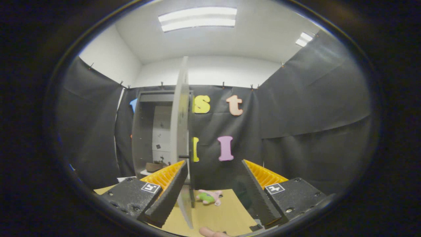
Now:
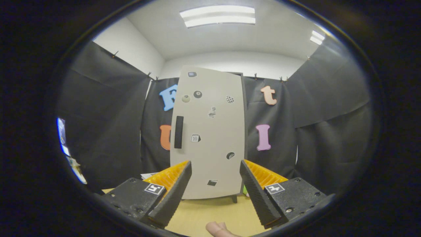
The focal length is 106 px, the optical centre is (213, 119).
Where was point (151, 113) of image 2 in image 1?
[122, 120]
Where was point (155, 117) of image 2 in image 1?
[126, 125]
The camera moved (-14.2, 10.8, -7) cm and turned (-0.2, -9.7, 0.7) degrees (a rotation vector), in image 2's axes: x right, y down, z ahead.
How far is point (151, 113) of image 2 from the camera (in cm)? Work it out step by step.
Match in image 1: (122, 120)
Lens distortion: too large to triangulate
Estimated depth ≈ 116.6 cm
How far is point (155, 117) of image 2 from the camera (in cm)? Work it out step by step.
Match in image 1: (126, 125)
Lens distortion: too large to triangulate
Estimated depth ≈ 118.5 cm
